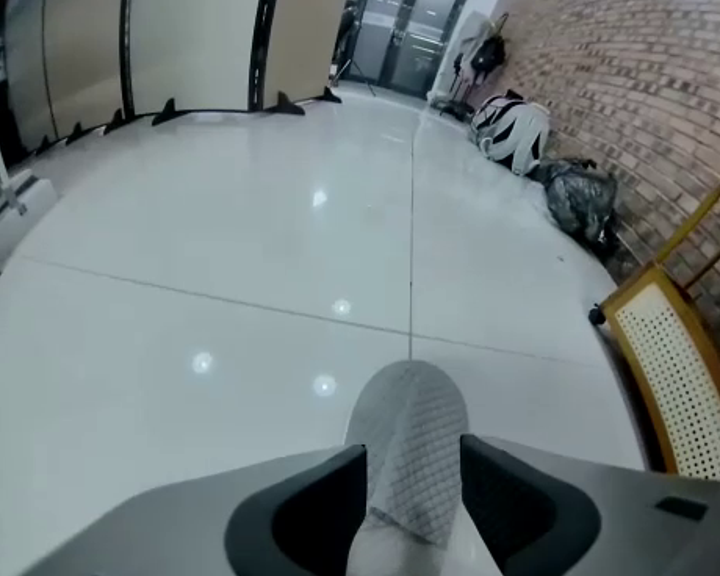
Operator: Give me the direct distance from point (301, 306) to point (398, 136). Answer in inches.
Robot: 35.3 inches
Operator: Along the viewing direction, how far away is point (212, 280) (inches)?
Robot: 10.9 inches
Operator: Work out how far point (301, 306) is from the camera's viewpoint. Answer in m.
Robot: 0.273 metres
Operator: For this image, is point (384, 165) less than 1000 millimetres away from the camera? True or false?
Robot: True
